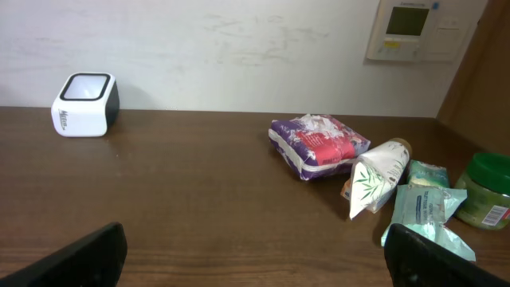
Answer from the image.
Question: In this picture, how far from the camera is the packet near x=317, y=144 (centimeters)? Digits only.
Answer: 39

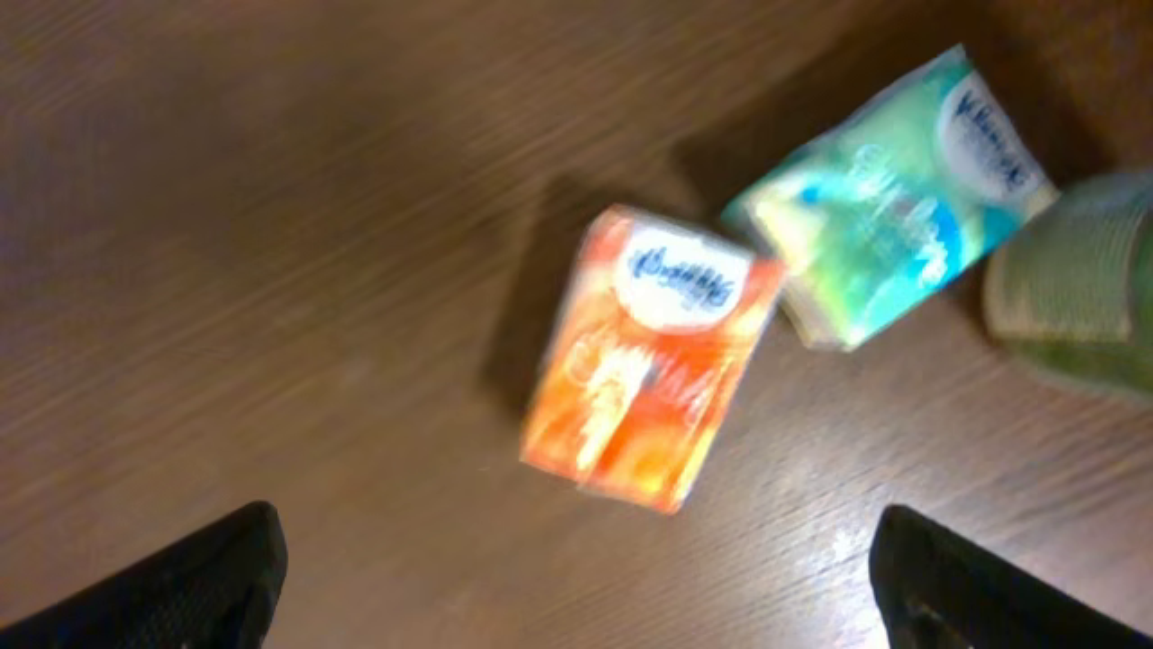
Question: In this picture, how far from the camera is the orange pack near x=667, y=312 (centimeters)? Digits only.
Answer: 16

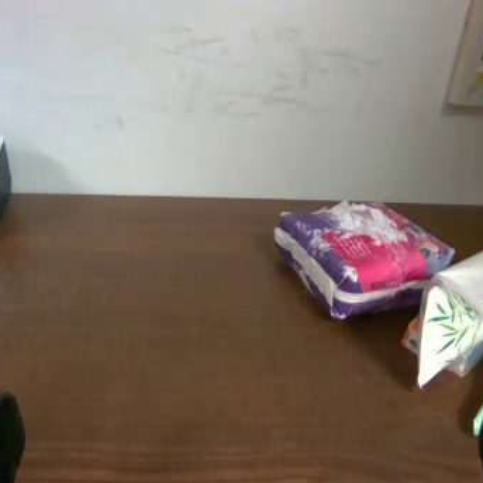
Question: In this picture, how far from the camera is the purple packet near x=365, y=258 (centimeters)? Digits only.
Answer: 38

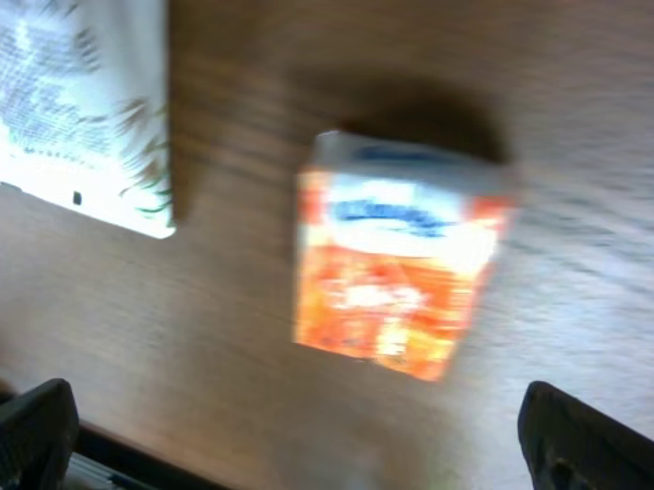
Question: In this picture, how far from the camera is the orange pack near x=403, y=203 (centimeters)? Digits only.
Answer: 11

